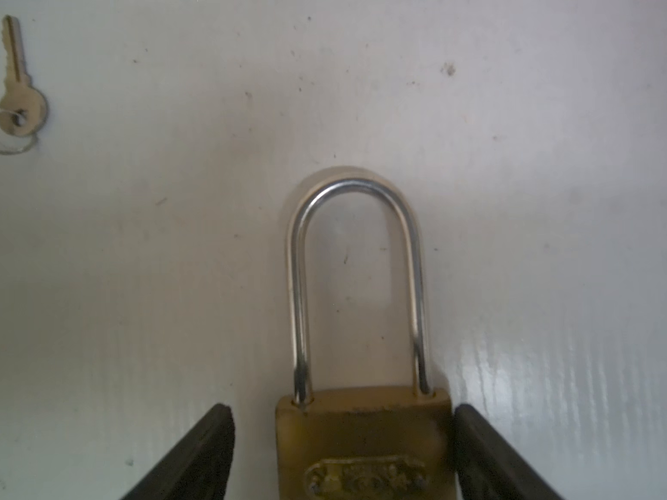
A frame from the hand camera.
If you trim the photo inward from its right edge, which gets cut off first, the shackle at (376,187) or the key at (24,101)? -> The shackle
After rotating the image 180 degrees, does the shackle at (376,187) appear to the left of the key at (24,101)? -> Yes
